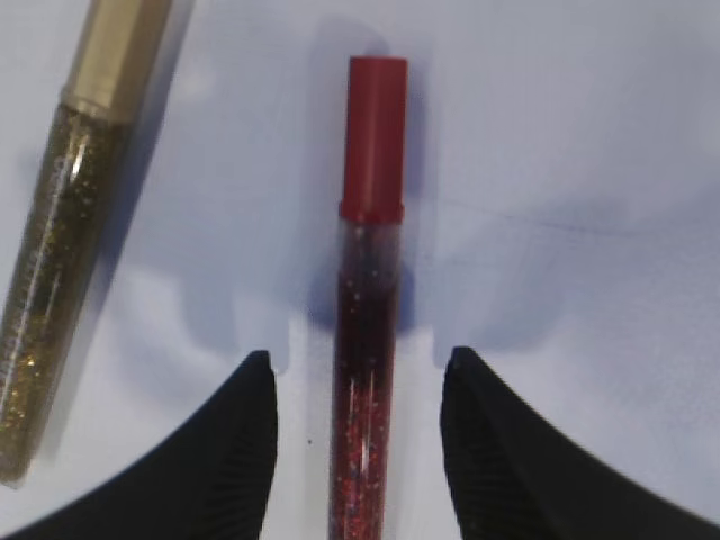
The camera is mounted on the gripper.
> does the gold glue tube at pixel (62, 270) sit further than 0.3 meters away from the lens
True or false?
false
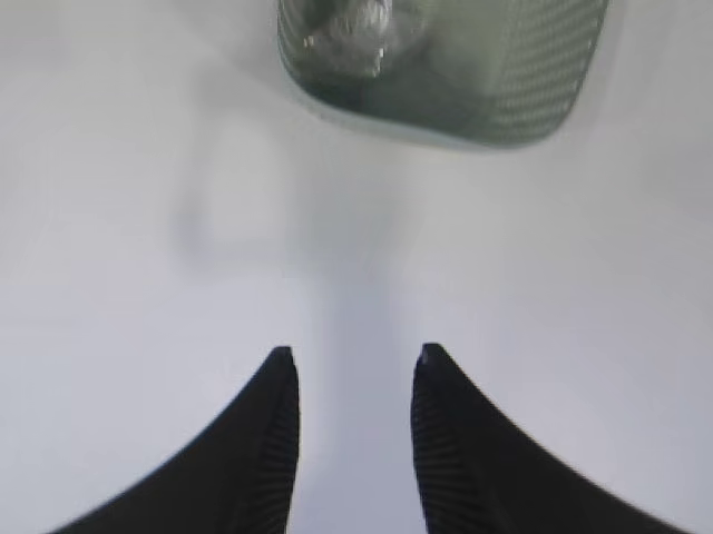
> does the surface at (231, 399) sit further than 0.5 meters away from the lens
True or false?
false
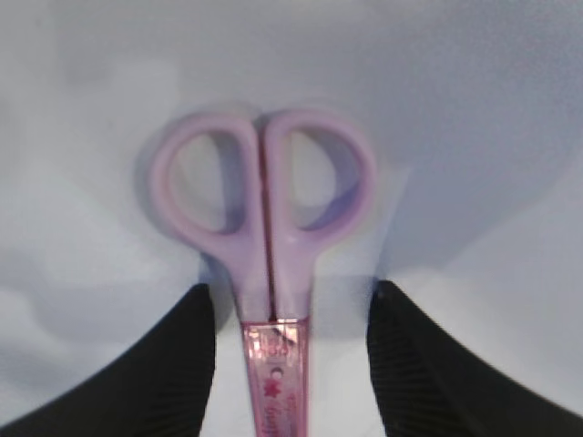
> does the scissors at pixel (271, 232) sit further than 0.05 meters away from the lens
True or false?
true
